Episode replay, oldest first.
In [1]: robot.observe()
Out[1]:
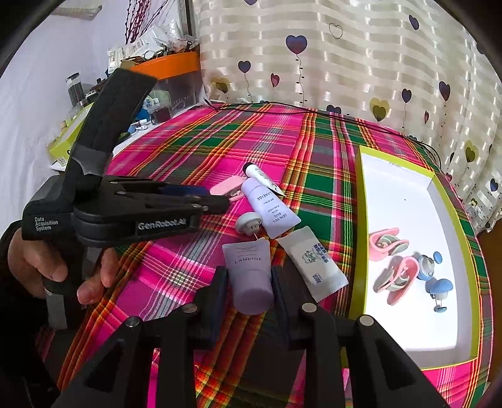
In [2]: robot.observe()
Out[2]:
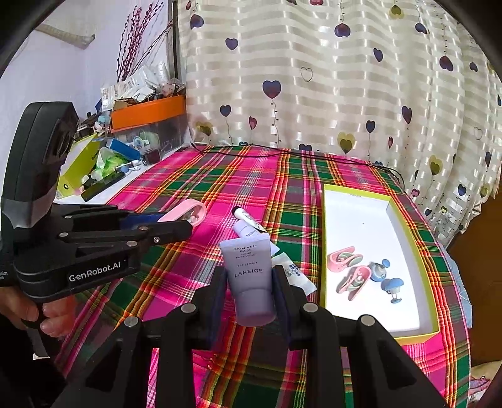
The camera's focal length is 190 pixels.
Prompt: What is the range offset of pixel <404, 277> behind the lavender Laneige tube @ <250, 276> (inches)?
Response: 3.5 inches

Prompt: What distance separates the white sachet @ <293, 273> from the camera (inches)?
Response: 8.8 inches

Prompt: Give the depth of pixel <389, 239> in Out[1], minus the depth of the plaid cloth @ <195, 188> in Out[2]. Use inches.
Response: -10.5 inches

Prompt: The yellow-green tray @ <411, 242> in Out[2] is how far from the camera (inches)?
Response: 8.6 inches

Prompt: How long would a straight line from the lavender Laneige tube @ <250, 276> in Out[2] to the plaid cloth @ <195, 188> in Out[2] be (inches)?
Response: 13.3 inches

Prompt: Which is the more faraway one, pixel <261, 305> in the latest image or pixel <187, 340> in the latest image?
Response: pixel <261, 305> in the latest image

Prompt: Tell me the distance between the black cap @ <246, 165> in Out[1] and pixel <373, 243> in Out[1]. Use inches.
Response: 6.9 inches

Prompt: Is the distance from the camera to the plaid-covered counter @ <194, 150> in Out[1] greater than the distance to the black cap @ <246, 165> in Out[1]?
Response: yep

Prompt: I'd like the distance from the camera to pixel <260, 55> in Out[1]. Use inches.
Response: 17.1 inches

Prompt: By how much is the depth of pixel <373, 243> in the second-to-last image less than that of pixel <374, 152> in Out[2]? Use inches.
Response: 16.1 inches

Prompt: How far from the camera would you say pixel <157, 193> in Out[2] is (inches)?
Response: 16.0 inches

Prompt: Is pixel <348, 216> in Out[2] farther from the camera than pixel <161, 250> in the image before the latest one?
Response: yep

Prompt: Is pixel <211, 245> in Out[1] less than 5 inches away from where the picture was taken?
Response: nope

